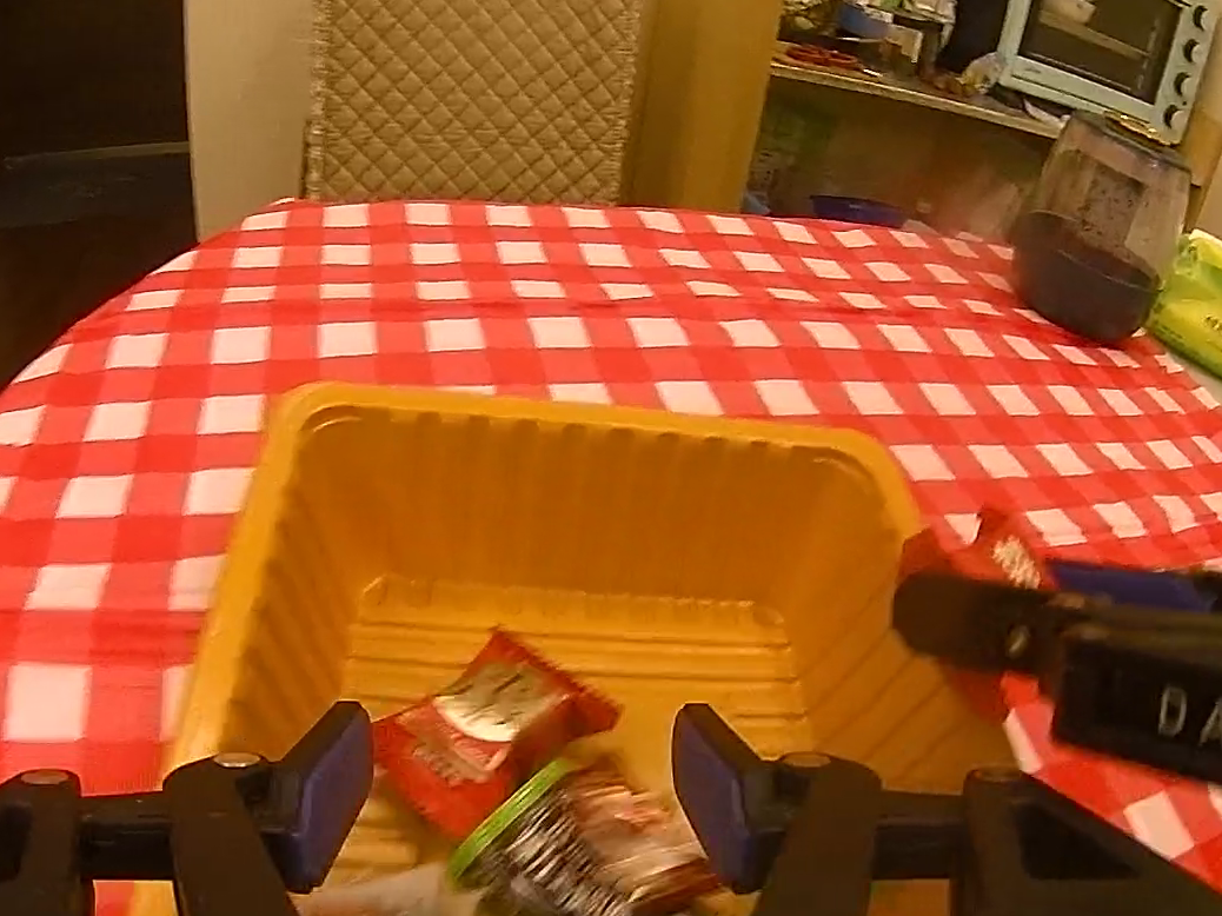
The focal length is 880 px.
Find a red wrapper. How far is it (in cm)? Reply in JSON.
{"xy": [453, 752], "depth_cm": 23.7}
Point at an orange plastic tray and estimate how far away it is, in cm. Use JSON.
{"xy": [715, 562], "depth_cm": 31.8}
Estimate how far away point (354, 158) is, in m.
1.081
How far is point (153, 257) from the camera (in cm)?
208.6
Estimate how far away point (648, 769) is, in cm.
26.8
